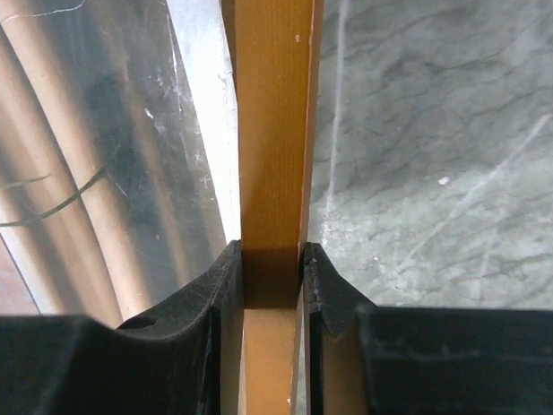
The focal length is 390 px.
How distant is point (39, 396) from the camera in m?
0.032

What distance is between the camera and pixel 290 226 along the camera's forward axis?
4.66 inches

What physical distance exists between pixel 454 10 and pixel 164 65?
4.69 inches

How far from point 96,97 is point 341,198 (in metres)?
0.121

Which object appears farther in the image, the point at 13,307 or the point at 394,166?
the point at 13,307

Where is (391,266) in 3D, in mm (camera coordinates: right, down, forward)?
(55, 29, 186)

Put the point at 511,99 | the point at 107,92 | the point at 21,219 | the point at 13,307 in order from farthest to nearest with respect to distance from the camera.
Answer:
the point at 13,307, the point at 21,219, the point at 107,92, the point at 511,99

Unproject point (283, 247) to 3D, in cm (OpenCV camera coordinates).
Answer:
(0.2, 1.3, 12.2)

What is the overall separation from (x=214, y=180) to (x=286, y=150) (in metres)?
0.082

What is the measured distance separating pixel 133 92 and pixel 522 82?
0.533 feet

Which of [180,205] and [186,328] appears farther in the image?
[180,205]

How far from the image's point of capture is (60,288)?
0.227 meters

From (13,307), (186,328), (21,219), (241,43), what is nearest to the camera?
(186,328)

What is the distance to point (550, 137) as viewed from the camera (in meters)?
0.151

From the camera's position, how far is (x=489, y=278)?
178 millimetres

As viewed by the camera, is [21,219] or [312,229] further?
[21,219]

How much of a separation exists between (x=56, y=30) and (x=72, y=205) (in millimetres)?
84

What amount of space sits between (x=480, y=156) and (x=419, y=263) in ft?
0.185

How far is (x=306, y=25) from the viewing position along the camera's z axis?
0.094m

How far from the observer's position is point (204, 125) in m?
0.174

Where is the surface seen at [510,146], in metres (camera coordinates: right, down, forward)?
(0.097, -0.025, 0.156)

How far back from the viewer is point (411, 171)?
167 millimetres

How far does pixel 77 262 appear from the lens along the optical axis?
0.712 ft
